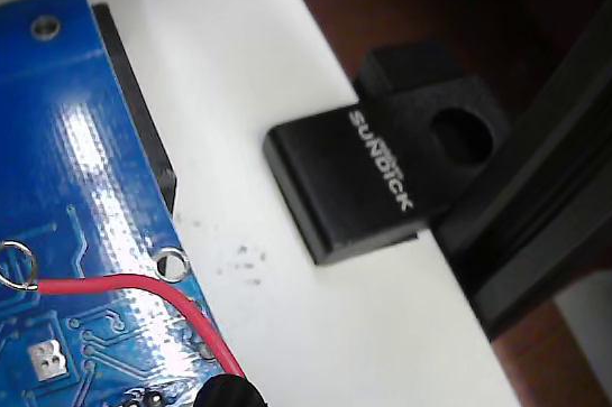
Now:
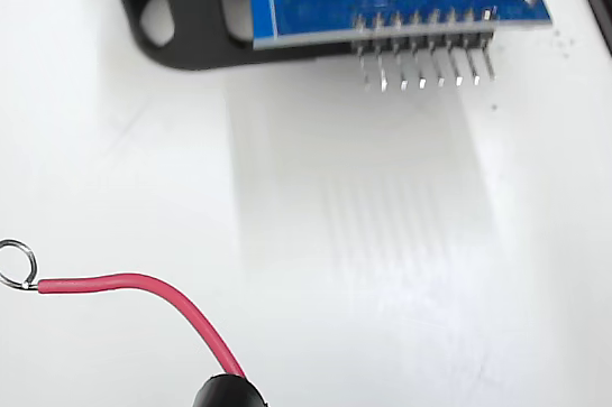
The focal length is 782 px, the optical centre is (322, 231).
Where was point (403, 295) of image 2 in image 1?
out of view
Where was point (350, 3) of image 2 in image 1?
out of view
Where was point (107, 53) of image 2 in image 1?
out of view
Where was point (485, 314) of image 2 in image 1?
out of view
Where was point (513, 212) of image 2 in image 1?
out of view
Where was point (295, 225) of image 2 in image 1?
out of view
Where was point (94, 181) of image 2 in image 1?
out of view
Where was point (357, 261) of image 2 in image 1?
out of view
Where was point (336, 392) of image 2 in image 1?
out of view
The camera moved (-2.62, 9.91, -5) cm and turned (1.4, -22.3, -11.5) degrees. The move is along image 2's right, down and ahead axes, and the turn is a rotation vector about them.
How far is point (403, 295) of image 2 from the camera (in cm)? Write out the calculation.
Match in image 1: out of view, so can't triangulate
Depth by eye ≈ 24.2 cm
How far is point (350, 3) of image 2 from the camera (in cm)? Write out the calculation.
Match in image 1: out of view, so can't triangulate
Depth by eye ≈ 21.0 cm
